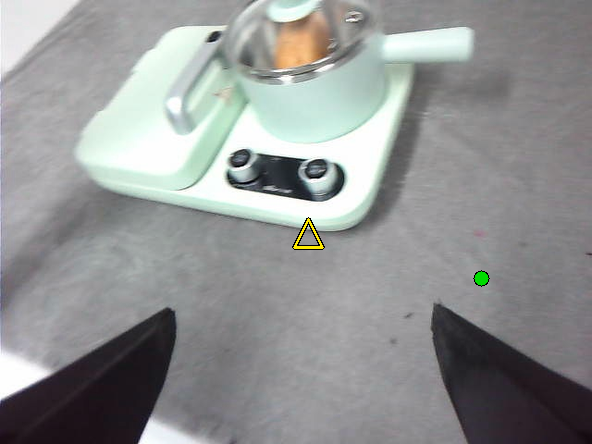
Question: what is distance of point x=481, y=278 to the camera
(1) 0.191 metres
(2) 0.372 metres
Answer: (2) 0.372 metres

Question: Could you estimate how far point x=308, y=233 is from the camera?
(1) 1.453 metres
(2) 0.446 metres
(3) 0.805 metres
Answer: (2) 0.446 metres

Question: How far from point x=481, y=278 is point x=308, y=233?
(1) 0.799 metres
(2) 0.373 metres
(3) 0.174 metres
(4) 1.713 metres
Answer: (3) 0.174 metres

